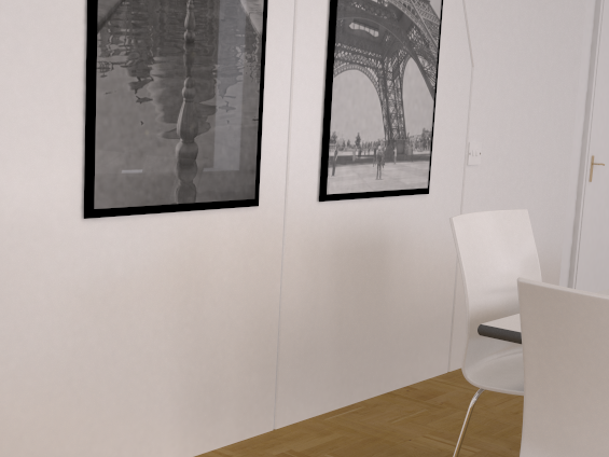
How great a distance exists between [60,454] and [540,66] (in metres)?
3.28

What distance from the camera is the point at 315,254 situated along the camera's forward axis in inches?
147

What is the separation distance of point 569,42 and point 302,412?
265cm

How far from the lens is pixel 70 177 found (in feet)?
9.11

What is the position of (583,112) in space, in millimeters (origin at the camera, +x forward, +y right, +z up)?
(5893, 1657, 688)

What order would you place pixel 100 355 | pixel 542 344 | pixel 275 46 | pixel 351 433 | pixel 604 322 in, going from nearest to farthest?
pixel 604 322 < pixel 542 344 < pixel 100 355 < pixel 275 46 < pixel 351 433

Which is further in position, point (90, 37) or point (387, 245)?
point (387, 245)

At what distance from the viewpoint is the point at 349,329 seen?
13.1 feet

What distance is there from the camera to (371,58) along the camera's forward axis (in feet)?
12.6

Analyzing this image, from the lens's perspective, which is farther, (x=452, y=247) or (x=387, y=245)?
(x=452, y=247)

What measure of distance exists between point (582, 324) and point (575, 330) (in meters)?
0.02

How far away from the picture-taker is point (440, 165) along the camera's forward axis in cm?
438

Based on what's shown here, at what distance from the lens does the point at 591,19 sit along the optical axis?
5.81 meters

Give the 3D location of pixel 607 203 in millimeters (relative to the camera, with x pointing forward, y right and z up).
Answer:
(6285, 1920, 158)

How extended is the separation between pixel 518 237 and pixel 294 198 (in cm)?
87

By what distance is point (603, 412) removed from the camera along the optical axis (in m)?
1.82

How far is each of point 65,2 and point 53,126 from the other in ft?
1.16

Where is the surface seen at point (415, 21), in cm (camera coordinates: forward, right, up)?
(405, 46, 86)

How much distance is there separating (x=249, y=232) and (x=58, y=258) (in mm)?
842

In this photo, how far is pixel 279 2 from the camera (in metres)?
3.41

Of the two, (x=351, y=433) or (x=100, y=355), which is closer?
(x=100, y=355)

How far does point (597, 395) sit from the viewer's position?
1816 mm

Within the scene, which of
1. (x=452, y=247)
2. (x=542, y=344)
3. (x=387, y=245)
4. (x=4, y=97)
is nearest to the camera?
(x=542, y=344)
